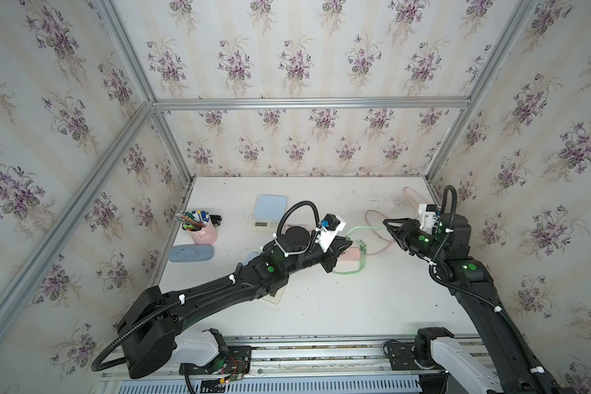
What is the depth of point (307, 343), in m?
0.78
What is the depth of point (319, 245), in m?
0.64
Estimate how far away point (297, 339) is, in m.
0.80
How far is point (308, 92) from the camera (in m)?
0.96
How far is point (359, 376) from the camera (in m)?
0.72
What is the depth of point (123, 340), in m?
0.37
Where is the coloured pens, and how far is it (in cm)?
(194, 220), 94.0 cm
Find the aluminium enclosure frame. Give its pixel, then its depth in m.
(467, 104), 0.960 m
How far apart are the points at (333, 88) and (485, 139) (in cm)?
58.5
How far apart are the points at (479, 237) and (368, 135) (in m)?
0.58
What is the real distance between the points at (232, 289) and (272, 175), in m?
0.81
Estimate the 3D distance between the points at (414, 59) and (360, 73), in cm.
18.6
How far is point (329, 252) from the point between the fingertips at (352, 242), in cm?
10.8
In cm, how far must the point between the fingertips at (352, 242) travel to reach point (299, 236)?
20.0
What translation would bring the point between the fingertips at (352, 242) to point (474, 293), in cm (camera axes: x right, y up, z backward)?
19.8, -6.7, 20.3
